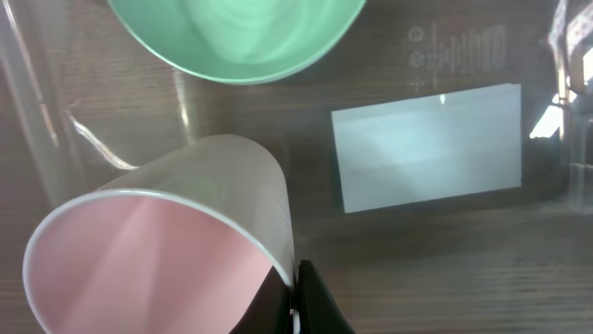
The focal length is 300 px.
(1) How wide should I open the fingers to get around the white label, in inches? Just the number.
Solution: 2.8
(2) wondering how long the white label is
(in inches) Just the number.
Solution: 4.9
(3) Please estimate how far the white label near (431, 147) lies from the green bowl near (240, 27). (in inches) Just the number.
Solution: 5.7
